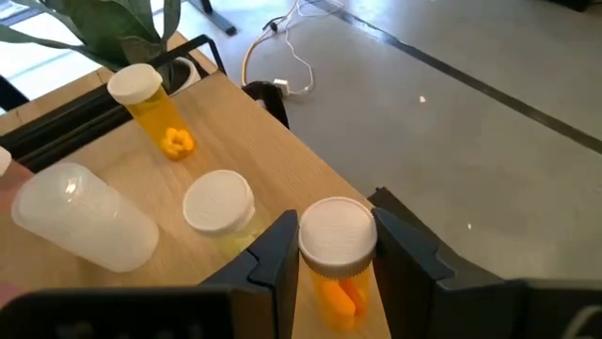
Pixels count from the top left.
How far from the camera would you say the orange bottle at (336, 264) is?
Estimated at 86 millimetres.

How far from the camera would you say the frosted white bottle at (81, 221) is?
Estimated at 129 millimetres.

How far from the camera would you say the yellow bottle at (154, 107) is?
Estimated at 176 millimetres.

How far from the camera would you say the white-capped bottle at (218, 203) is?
Estimated at 114 millimetres.

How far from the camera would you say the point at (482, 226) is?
Estimated at 1179 millimetres.

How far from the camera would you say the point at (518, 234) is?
Estimated at 1144 millimetres.

